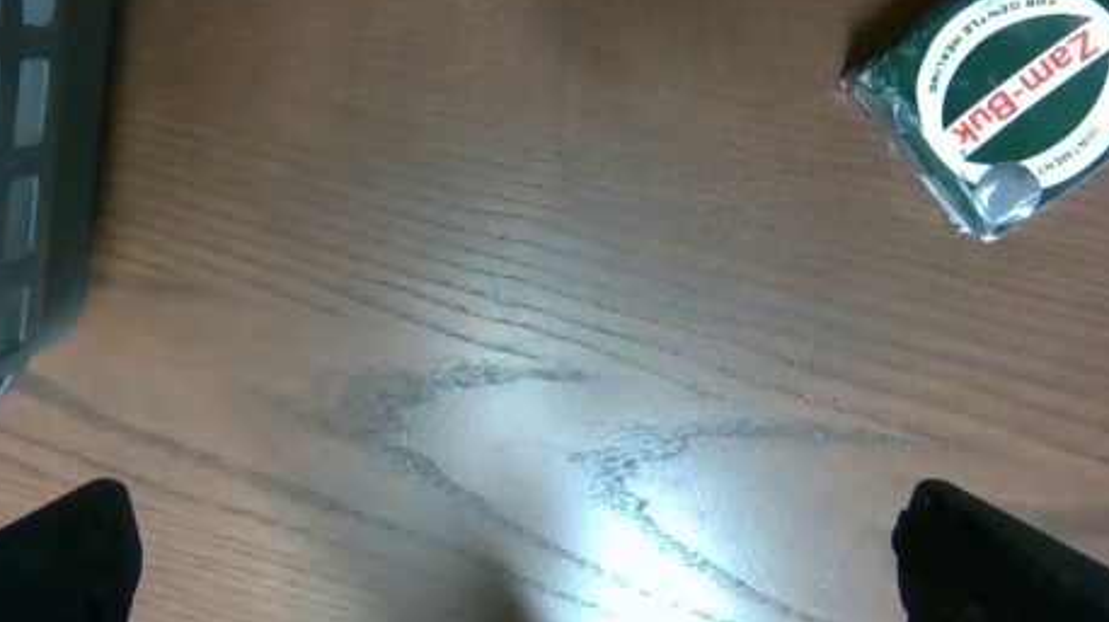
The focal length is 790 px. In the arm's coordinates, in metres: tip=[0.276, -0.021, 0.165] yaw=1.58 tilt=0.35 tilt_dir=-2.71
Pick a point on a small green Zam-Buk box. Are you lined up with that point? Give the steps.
Small green Zam-Buk box: at (1027, 83)
Spot straight below the gripper: (583, 278)
Gap right in the picture ≈ 0.122 m
Gap up in the picture ≈ 0.064 m
Picture right, in the arm's axes = (cos(yaw), sin(yaw)) = (cos(1.58), sin(1.58)) = (-0.009, 1.000)
Picture up, in the arm's axes = (-sin(yaw), cos(yaw)) = (-1.000, -0.009)
Move = gap right × picture right + gap up × picture up = 0.122 × (-0.009, 1.000) + 0.064 × (-1.000, -0.009) = (-0.065, 0.121) m
New position = tip + move = (0.276, -0.021) + (-0.065, 0.121) = (0.211, 0.100) m
Distance to move = √((-0.065)² + 0.121²) = 0.137 m
Lined up (within 0.02 m)? 0.137 ≥ 0.02, so no
